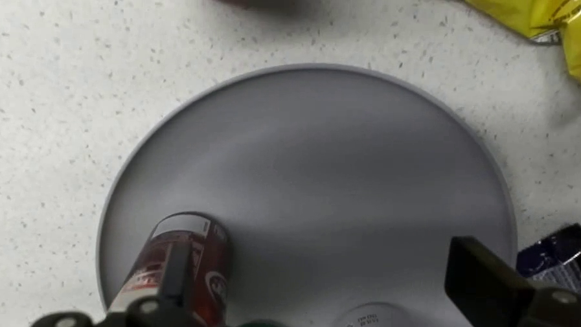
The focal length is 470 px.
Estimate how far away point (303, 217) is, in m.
0.300
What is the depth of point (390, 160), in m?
0.285
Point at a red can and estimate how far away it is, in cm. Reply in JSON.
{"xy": [193, 228], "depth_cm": 28.5}
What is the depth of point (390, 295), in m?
0.318
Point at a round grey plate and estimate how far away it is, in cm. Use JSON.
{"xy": [341, 171], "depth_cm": 28.9}
